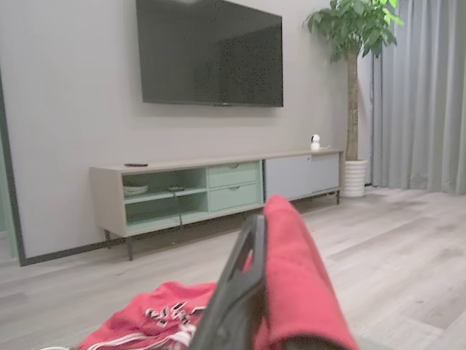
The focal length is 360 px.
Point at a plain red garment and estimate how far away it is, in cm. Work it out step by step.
Position in the image: (154, 324)
Edge pixels: (143, 293), (152, 349)
Apparent span = √((152 - 143)² + (349 - 293)²) = 57 px
Physical span ≈ 8.6 cm
Distance = focal length × physical span / apparent span = 360 × 8.6 / 57 = 54.3 cm
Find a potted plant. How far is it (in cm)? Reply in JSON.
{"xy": [354, 22], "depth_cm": 316.2}
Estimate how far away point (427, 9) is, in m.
3.581
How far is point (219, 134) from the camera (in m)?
2.730
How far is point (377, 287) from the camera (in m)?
1.565
